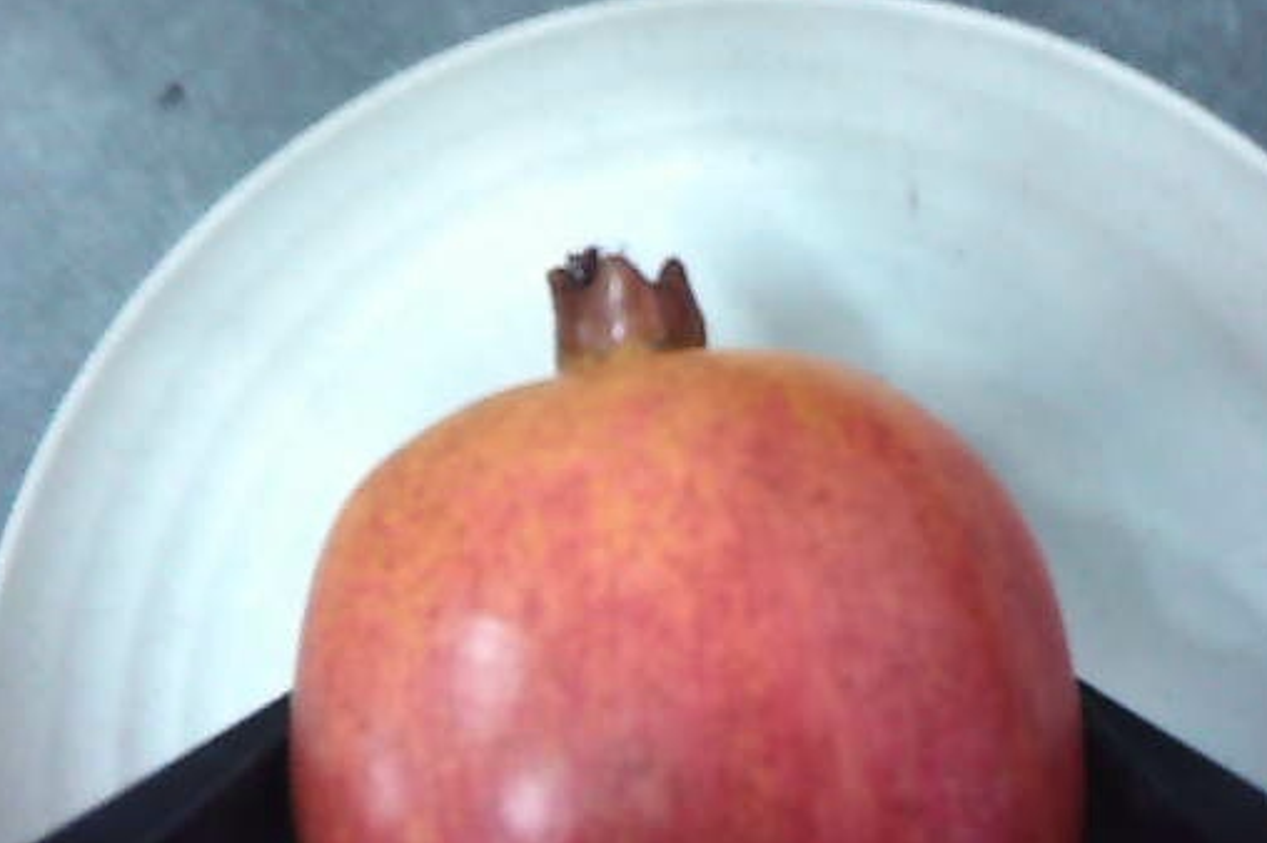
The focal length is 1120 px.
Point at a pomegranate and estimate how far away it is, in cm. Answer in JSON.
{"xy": [689, 704], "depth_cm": 8.0}
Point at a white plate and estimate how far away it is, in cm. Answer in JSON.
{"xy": [926, 193], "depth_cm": 16.3}
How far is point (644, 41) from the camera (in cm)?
15.8
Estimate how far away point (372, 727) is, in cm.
8.6
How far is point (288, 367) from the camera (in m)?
0.172
